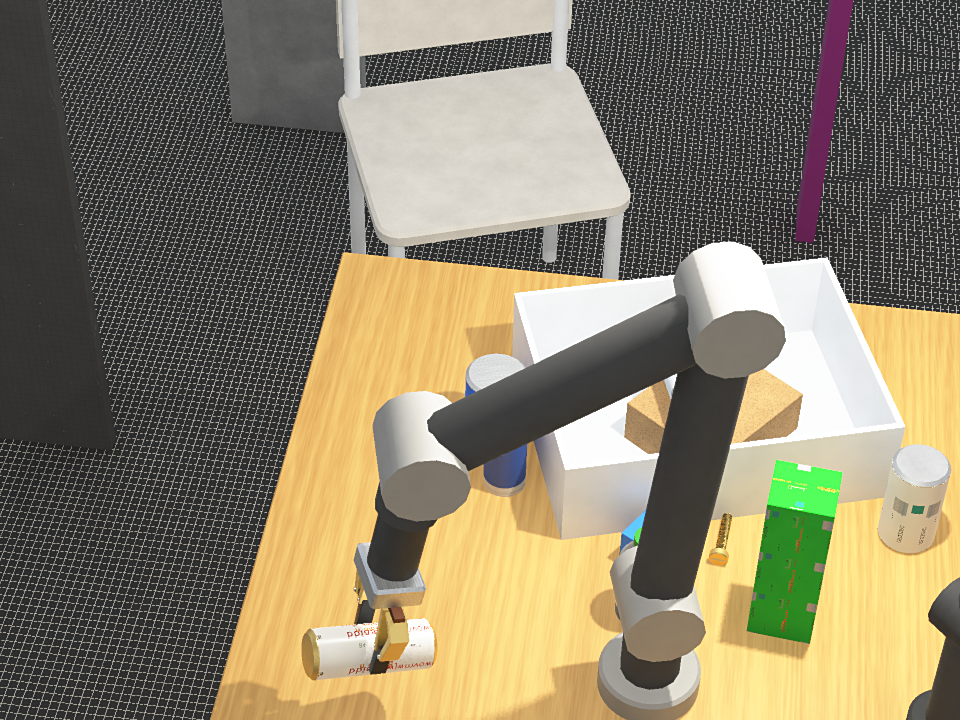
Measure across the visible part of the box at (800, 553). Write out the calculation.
True size ≈ 7.0 cm
Edge pixels: (760, 545), (826, 558)
Apparent size = √((826 - 760)² + (558 - 545)²) = 67 px
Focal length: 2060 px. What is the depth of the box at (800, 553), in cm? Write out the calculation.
Distance from the camera = focal length × true size / apparent size = 2060 × 7.0 / 67 = 215.2 cm
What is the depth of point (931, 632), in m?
2.303
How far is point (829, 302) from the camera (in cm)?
256.8
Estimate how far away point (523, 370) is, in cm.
192.1
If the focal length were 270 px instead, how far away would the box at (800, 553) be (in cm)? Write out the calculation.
Distance from the camera = focal length × true size / apparent size = 270 × 7.0 / 67 = 28.2 cm
